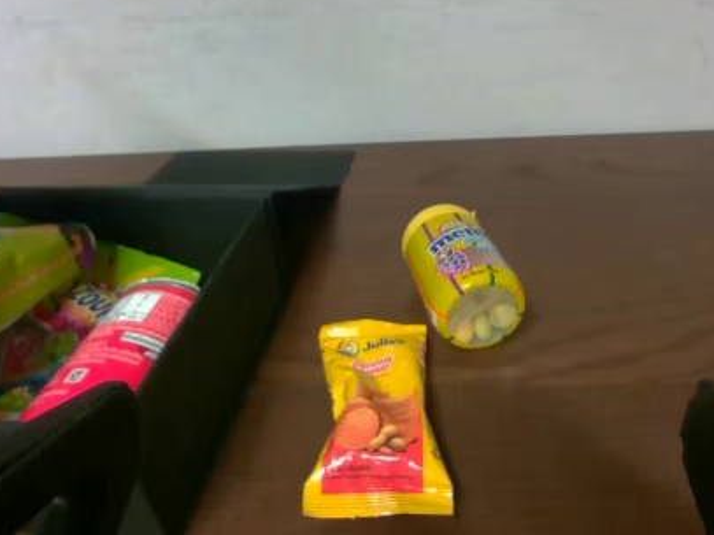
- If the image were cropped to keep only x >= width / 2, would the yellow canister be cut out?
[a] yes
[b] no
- [b]
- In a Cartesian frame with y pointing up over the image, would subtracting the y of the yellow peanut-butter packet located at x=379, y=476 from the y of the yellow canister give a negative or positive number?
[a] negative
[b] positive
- [b]
